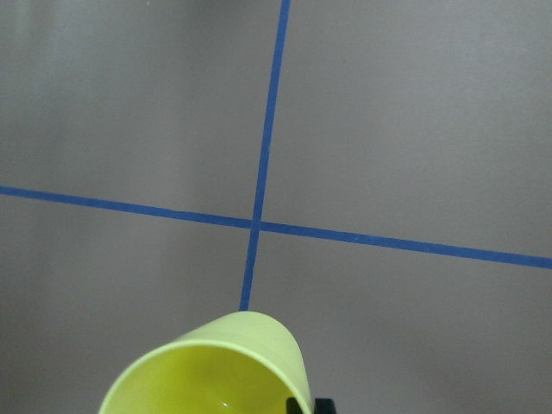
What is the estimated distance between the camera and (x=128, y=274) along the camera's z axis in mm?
456

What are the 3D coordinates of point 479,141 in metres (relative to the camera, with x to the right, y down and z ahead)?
(0.204, -0.065, 0.400)

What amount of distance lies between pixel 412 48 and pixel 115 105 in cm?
34.4

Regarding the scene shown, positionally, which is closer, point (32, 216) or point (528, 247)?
point (528, 247)

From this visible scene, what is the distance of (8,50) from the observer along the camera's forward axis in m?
0.511

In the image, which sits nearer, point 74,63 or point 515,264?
point 515,264

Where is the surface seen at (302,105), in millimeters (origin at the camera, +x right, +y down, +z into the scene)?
(28, -109, 435)

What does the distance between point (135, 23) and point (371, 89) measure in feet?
0.961

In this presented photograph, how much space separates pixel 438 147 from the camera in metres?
0.406

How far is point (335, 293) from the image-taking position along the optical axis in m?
0.412

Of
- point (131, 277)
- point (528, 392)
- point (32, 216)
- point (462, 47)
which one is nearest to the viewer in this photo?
point (528, 392)

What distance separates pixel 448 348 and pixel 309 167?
22.7 cm

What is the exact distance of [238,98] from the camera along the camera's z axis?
17.67 inches

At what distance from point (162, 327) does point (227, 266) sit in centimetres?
10.1

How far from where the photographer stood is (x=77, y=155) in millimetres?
480

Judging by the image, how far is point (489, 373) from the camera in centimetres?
38.1

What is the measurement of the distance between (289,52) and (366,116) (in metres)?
0.113

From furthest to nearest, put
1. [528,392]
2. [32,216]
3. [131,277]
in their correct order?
1. [32,216]
2. [131,277]
3. [528,392]

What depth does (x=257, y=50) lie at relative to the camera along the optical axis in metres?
0.449

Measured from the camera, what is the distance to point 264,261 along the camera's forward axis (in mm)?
428

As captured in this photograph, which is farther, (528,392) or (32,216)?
(32,216)

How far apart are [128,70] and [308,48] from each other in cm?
21.7

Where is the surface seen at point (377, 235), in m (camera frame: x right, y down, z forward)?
(0.104, 0.030, 0.410)
